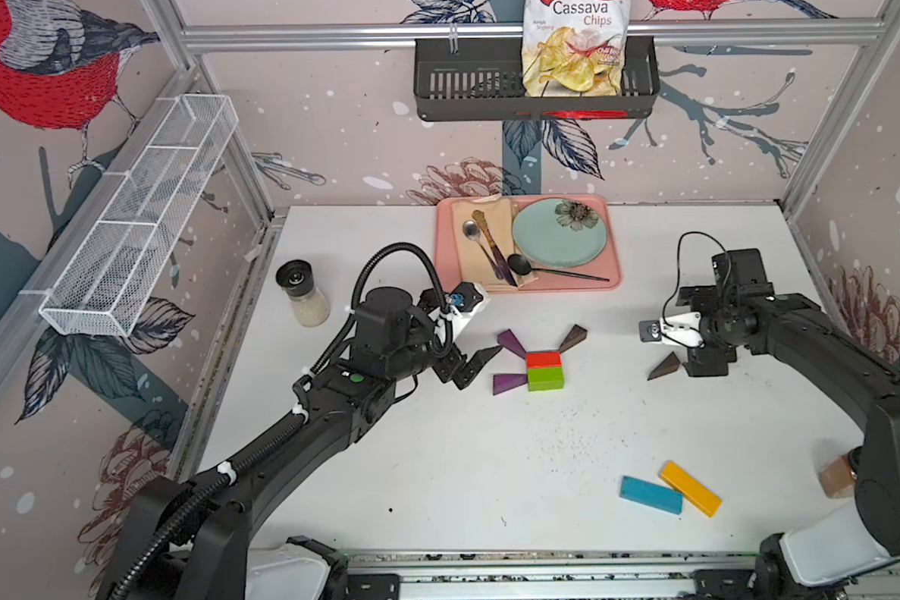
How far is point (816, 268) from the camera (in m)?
1.178
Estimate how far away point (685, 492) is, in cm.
83.2
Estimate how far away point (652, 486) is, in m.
0.847
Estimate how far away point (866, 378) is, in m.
0.513
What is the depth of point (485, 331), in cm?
100.8
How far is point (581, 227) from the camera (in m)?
1.181
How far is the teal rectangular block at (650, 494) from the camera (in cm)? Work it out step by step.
Real size ≈ 9.0 cm
Endpoints: (620, 485), (680, 502)
Size in the image = √((680 − 620)² + (502 − 485)²) = 62 px
Focal length ≈ 550 px
Depth = focal length × real size / size in the image = 550 × 9.0 / 62 = 79.8 cm
